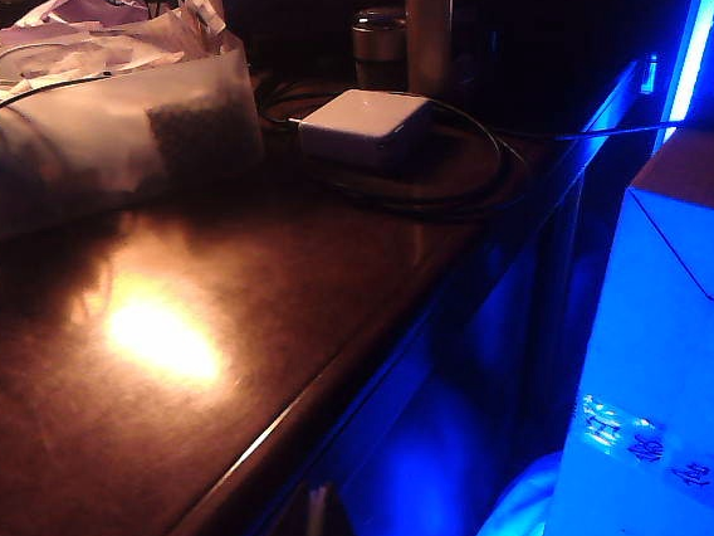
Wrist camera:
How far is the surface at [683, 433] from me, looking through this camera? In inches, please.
Roughly 14.0 inches.
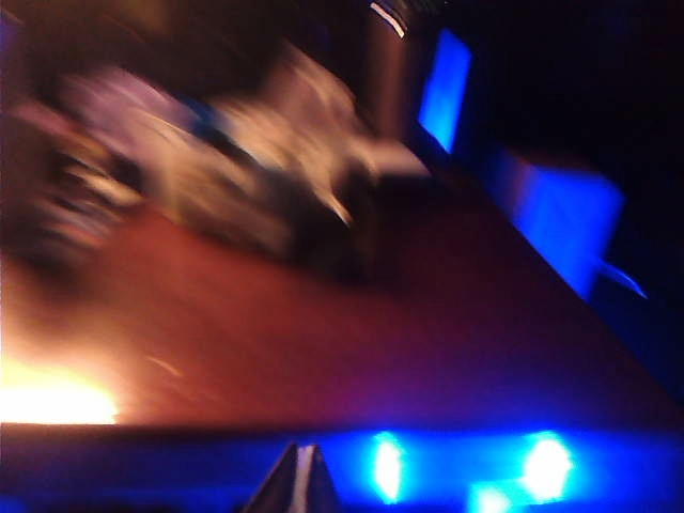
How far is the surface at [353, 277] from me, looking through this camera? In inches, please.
Roughly 17.1 inches.
